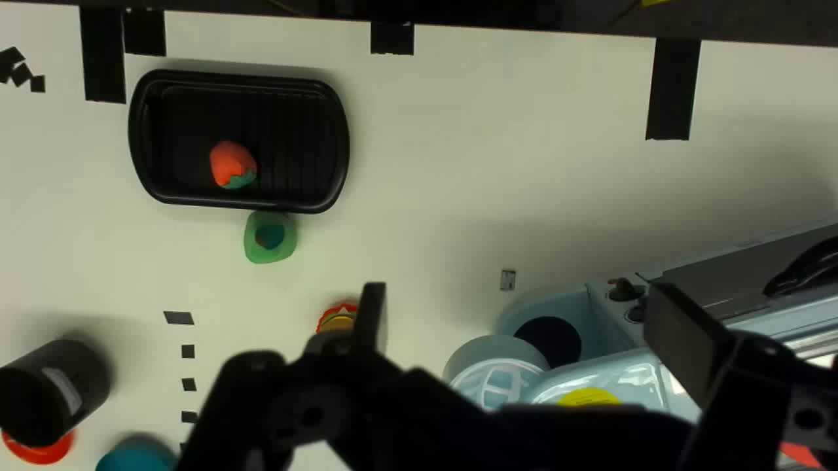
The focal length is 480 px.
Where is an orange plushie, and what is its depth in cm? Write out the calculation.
Location: (231, 159)
Endpoints: (233, 142), (233, 188)
Size in pixels = 188 - 142 = 46 px
True size: about 5.4 cm
Distance from the camera = focal length * true size / size in pixels = 480 * 5.4 / 46 = 56.3 cm
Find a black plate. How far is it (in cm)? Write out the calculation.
Location: (196, 108)
Endpoints: (128, 133), (348, 149)
Size in pixels = sqrt((348 - 128)^2 + (149 - 133)^2) = 221 px
True size: about 26.0 cm
Distance from the camera = focal length * true size / size in pixels = 480 * 26.0 / 221 = 56.5 cm
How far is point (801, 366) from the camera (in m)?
0.112
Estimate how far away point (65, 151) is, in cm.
59.7
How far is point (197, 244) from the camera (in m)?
0.618
